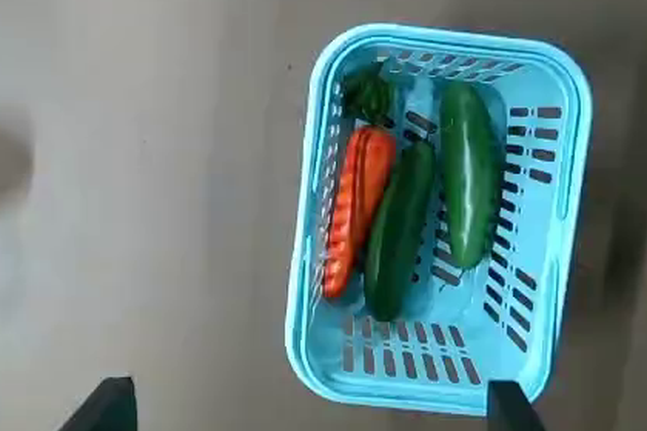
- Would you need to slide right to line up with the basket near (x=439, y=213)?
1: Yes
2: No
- 1
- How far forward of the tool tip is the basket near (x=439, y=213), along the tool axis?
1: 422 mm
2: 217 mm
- 1
